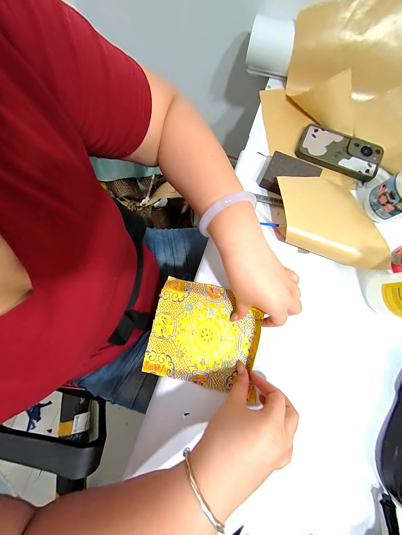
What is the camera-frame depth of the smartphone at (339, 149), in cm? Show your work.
Opposite edges: (299, 138), (379, 167)
True size across the line of sight ≈ 17.6 cm
Size in pixels = √((379 − 299)² + (167 − 138)²) = 85 px
Focal length ≈ 170 px
Depth = focal length × true size ÷ size in pixels = 170 × 17.6 ÷ 85 = 35.2 cm
